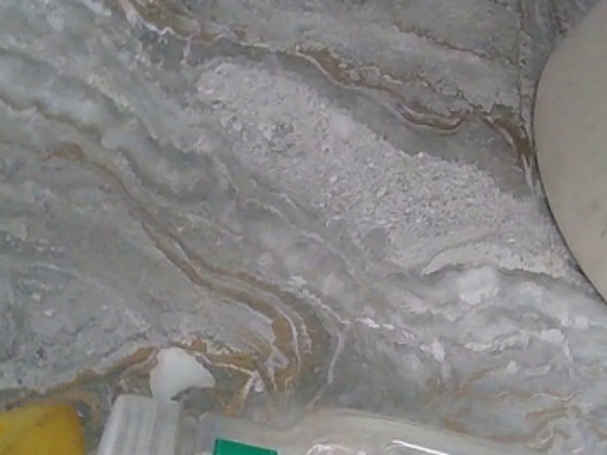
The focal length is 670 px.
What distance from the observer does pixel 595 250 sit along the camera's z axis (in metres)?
0.297

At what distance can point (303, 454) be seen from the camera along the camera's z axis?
24.3 cm

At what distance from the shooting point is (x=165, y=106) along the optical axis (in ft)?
0.898

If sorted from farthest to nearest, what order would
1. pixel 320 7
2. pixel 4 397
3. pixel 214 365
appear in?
pixel 320 7 > pixel 214 365 > pixel 4 397

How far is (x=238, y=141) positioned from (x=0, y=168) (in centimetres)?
8.8

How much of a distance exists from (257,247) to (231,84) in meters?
0.073

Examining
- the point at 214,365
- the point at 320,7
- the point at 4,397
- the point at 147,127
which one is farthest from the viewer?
the point at 320,7

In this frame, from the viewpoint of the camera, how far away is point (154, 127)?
0.269m

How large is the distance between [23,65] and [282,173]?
10.7cm

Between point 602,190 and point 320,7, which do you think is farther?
point 320,7

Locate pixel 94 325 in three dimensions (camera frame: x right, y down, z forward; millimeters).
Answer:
(-70, 33, 238)

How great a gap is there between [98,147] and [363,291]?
0.117m

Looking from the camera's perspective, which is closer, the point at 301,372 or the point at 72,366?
the point at 72,366

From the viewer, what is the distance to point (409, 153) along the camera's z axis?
30.4cm

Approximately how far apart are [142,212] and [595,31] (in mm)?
215

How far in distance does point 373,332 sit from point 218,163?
0.092 m

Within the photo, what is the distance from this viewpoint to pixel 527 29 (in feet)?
1.175

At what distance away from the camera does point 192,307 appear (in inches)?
9.86

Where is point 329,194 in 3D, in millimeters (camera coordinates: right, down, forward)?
(11, -14, 284)

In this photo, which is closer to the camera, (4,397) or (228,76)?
(4,397)

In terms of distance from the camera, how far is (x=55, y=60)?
0.265 metres

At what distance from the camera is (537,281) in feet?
0.993

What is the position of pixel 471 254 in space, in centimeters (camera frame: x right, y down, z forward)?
(7.5, 1.2, 29.6)
